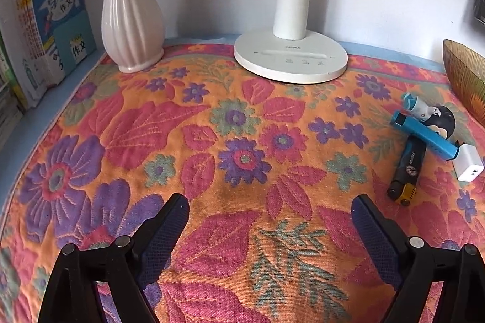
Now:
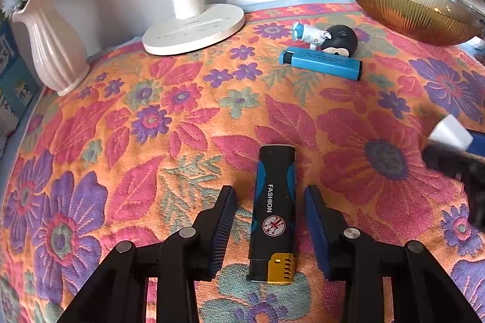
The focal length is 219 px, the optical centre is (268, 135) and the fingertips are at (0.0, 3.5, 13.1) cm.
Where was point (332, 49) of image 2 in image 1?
[434, 127]
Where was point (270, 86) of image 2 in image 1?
[376, 160]
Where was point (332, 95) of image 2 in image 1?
[425, 186]
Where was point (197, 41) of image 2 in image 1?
[300, 75]
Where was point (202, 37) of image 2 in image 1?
[306, 72]
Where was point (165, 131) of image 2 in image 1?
[263, 180]
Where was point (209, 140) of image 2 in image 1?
[314, 209]
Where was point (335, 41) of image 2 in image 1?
[440, 120]
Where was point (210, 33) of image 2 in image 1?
[316, 71]
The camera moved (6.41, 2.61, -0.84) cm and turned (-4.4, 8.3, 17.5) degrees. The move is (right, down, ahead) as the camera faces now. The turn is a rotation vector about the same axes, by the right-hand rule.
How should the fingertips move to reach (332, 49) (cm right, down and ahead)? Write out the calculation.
Same point in image 1: (434, 127)
Lens distortion: too large to triangulate
Estimated depth: about 19.8 cm
Right of the camera: about 6.4 cm
Down from the camera: about -8.6 cm
Offset = (right, down, depth) - fingertips = (6.4, -8.6, 19.8) - (0.0, 3.5, 13.1) = (6.4, -12.1, 6.7) cm
Between the fingers? no
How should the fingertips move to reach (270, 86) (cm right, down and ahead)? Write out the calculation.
Same point in image 1: (376, 160)
Lens distortion: too large to triangulate
Estimated depth: about 18.7 cm
Right of the camera = (x - centre x) * depth / focal length = (270 - 268) * 18.7 / 219 = 0.2 cm
Down from the camera = (y - centre y) * depth / focal length = (86 - 135) * 18.7 / 219 = -4.2 cm
Offset = (right, down, depth) - fingertips = (0.2, -4.2, 18.7) - (0.0, 3.5, 13.1) = (0.2, -7.7, 5.6) cm
Between the fingers? no
